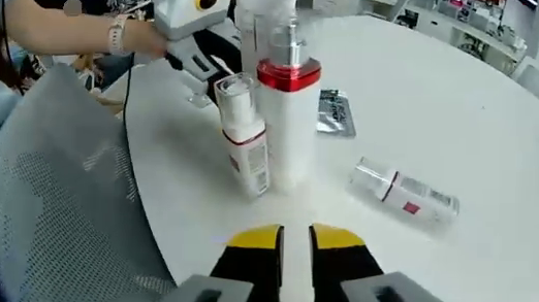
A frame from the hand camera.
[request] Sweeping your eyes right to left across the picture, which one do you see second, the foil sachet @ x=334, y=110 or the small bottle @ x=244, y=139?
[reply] the small bottle
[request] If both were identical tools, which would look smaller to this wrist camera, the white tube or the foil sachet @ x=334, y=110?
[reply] the foil sachet
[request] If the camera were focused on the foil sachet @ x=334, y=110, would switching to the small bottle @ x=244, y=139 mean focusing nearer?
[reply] yes
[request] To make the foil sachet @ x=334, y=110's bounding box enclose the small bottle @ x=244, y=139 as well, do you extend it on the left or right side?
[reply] left
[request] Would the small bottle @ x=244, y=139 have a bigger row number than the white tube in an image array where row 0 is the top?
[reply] yes
